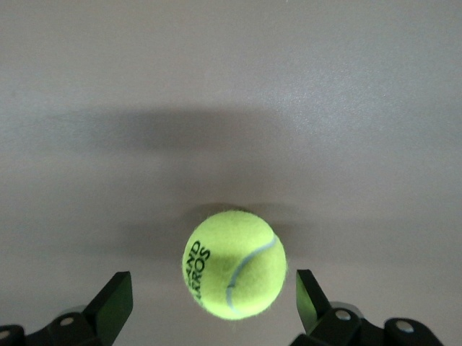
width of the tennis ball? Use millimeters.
About 59 millimetres.
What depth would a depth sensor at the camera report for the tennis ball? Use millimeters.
About 147 millimetres.
